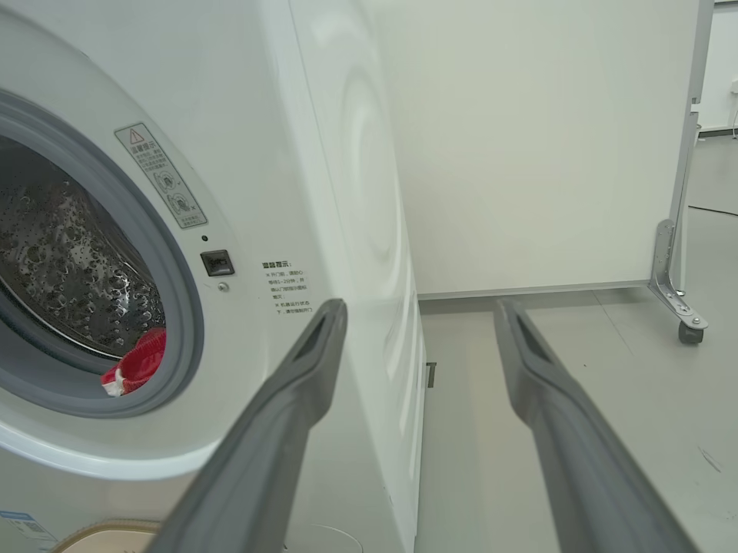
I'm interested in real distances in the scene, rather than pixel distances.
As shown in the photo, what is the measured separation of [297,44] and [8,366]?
1.515 feet

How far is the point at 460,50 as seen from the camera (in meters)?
0.770

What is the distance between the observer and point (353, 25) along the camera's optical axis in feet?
1.452

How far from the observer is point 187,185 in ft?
0.960

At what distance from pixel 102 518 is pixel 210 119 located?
0.553 metres

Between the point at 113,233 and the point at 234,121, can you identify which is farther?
the point at 113,233

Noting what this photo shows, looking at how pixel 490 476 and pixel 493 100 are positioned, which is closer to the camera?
pixel 490 476

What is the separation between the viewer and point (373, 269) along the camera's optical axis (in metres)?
0.424

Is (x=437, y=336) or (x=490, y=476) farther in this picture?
(x=437, y=336)

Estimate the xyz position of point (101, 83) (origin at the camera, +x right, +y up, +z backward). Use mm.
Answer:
(-178, 128, -270)

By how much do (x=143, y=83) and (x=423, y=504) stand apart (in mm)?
630

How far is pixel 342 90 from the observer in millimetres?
365

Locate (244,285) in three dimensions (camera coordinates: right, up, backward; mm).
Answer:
(-104, -7, -322)

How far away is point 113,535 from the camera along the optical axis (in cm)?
48.6

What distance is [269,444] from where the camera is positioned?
67 mm

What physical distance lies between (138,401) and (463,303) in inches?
34.80

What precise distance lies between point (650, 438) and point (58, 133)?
0.857 metres

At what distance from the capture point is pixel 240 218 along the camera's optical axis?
27.8cm

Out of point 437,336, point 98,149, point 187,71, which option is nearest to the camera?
point 187,71

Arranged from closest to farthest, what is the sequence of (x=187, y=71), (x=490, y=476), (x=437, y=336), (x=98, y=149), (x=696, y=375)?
(x=187, y=71) < (x=98, y=149) < (x=490, y=476) < (x=696, y=375) < (x=437, y=336)

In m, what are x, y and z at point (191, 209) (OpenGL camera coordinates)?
(-0.135, 0.050, -0.301)

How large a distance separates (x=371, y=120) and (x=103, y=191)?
11.93 inches

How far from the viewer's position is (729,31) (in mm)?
2327
